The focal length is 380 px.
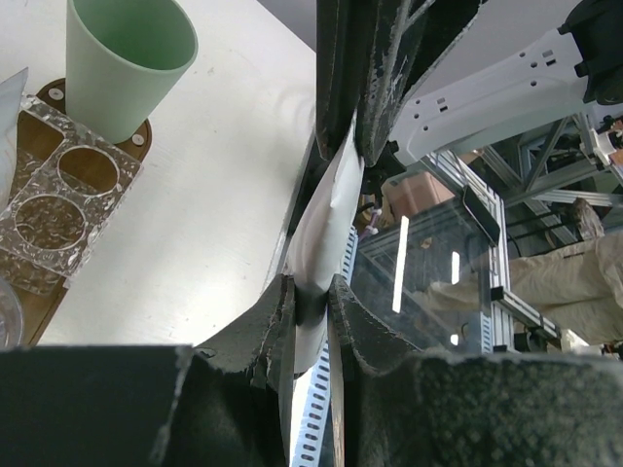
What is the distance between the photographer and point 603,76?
34.8cm

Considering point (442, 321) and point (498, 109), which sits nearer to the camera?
point (498, 109)

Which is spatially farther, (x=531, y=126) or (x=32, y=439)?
(x=531, y=126)

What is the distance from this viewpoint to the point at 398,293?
60.3cm

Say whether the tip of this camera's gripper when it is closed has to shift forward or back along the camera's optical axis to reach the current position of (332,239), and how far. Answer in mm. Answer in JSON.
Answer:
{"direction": "back", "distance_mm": 32}

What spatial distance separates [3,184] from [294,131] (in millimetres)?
403

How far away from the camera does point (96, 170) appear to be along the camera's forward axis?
26.5cm

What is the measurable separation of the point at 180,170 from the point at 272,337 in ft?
1.243

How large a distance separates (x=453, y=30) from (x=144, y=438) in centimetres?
14.6

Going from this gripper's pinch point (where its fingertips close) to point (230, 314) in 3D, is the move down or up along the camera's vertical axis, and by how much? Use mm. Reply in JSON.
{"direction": "down", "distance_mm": 65}

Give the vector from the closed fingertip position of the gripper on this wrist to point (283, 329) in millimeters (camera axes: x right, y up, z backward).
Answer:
(-7, -4, 57)

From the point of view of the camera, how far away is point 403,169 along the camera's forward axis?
45.9cm

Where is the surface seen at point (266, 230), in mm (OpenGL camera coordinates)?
(-57, 9, -473)

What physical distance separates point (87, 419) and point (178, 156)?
43.3cm

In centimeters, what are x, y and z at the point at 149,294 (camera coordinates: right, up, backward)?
(-15.5, -5.4, -36.2)

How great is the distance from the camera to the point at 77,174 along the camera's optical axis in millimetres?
257

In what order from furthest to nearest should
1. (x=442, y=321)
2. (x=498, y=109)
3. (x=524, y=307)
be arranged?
1. (x=524, y=307)
2. (x=442, y=321)
3. (x=498, y=109)

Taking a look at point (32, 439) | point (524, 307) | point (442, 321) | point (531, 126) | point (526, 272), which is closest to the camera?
point (32, 439)

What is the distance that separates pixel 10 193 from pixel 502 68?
436 millimetres

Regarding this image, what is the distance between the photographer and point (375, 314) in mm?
554

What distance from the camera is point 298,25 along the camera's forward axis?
0.672 m

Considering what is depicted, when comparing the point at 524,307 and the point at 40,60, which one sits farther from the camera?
the point at 524,307

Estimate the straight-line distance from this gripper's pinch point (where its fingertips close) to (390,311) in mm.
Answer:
453

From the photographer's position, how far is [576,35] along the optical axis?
1.170ft

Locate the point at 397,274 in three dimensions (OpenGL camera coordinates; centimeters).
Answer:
(13.8, -6.0, -61.5)

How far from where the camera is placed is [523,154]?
2765 millimetres
